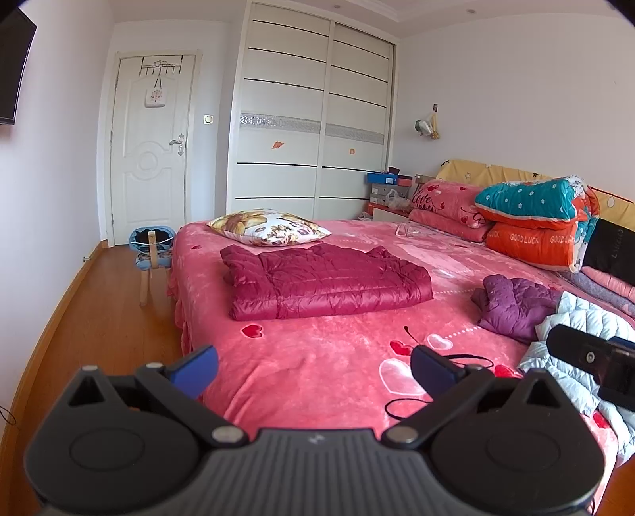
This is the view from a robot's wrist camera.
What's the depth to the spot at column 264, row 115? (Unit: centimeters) 210.7 centimeters.
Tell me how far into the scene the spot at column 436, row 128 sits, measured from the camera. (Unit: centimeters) 215.6 centimeters.
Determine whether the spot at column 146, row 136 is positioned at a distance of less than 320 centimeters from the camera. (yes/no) Yes.
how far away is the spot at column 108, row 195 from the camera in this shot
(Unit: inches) 83.3 inches.
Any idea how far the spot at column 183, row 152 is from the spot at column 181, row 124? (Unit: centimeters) 27.1 centimeters.
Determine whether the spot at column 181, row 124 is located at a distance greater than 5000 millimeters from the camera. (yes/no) No.
